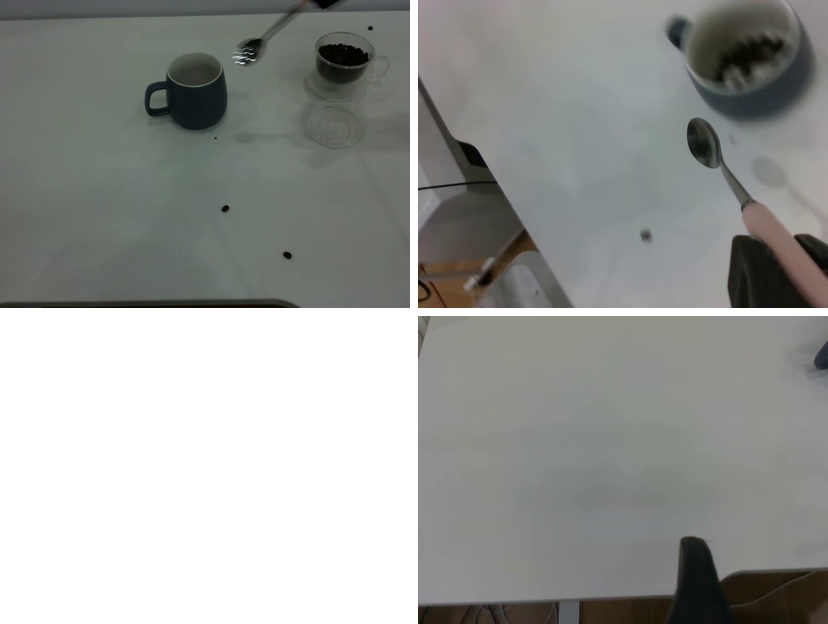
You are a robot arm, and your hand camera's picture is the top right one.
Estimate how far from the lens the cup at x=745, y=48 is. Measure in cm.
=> 30.9 cm
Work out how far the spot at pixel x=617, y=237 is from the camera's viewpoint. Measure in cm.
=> 40.2 cm
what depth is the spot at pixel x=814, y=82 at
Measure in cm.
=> 32.9 cm
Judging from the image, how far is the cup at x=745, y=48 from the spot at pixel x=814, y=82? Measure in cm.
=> 7.0 cm
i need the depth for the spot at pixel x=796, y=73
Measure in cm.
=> 33.7 cm
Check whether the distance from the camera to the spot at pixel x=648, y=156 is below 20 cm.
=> no
